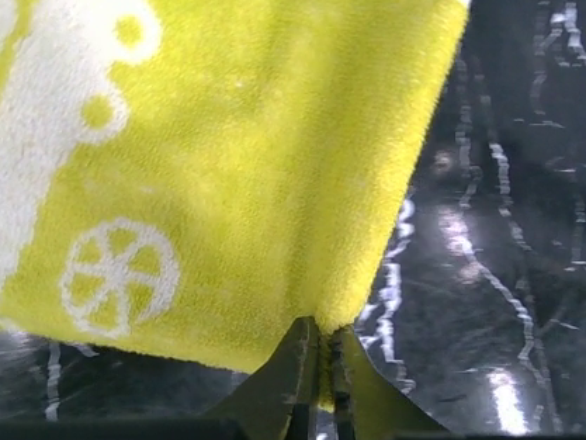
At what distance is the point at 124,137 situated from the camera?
0.131 m

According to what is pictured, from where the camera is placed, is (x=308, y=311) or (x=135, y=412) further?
(x=135, y=412)

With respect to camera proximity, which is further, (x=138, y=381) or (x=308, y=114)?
(x=138, y=381)

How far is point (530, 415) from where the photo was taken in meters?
0.221

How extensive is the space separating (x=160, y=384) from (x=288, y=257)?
0.227 feet

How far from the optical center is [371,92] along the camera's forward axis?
12.8 cm

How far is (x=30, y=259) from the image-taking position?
13.1 cm

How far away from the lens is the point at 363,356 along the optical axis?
11.4cm

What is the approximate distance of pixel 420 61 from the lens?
125 millimetres

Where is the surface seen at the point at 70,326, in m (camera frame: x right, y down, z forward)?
(-0.054, 0.026, 0.136)

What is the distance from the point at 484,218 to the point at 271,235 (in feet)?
0.325

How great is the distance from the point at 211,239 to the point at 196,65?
0.134ft

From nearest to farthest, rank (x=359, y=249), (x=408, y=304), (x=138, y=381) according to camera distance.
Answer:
(x=359, y=249) → (x=138, y=381) → (x=408, y=304)

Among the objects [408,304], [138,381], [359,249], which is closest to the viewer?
[359,249]

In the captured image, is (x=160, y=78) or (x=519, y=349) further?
(x=519, y=349)

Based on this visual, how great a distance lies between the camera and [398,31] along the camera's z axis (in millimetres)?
126

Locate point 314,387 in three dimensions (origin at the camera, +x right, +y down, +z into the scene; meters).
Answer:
(0.004, 0.030, 0.096)

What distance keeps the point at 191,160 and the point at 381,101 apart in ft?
0.152

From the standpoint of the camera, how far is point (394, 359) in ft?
0.645

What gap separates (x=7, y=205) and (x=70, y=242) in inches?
0.62

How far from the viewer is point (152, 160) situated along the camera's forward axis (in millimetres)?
131

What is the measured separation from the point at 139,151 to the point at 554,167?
15.4 centimetres

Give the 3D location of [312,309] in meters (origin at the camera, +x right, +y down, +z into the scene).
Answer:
(0.005, 0.022, 0.134)
